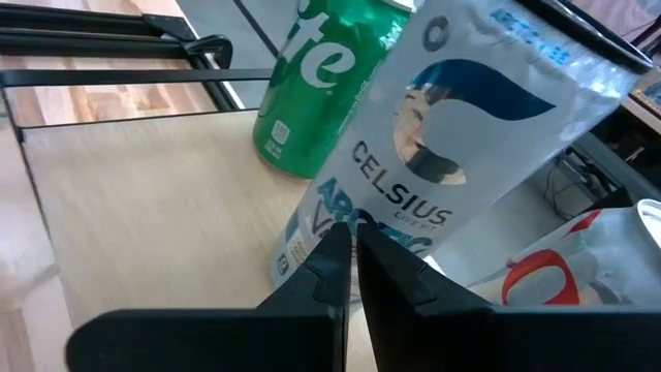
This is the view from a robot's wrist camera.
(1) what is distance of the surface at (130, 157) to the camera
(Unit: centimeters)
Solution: 18.6
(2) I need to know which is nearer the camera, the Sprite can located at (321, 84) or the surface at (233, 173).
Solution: Sprite can located at (321, 84)
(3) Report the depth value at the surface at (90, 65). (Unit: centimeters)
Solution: 41.3
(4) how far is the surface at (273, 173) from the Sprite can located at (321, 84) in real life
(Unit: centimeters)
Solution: 7.5
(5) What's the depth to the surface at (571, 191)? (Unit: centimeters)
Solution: 238.0
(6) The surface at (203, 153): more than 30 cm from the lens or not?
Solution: No.
